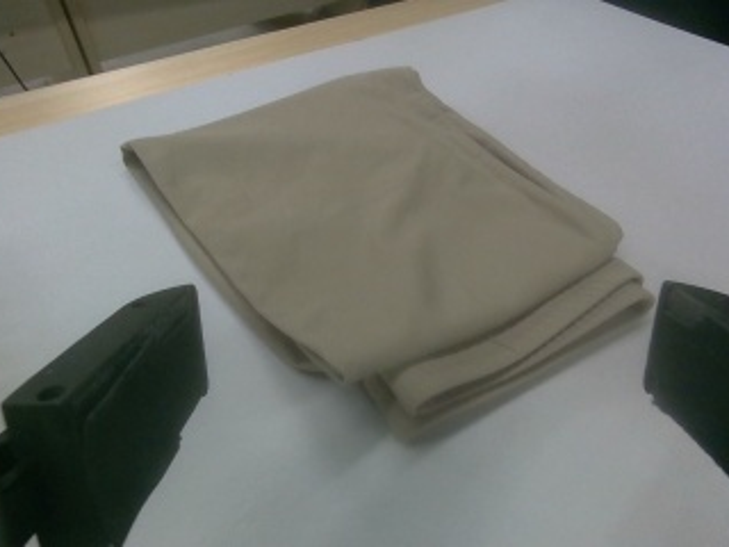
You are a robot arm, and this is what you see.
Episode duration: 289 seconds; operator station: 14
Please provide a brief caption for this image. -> Folded beige fabric between dark gripper fingers
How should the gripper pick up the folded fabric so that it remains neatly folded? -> Grip all layers together and lift gently
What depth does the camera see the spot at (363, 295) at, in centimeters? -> 20.5 centimeters
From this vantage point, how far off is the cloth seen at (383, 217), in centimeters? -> 24.5 centimeters
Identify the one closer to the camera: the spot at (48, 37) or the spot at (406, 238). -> The spot at (406, 238)
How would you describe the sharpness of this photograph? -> Slightly soft and grainy
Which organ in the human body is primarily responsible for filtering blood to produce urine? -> The kidney
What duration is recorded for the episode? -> 289 seconds
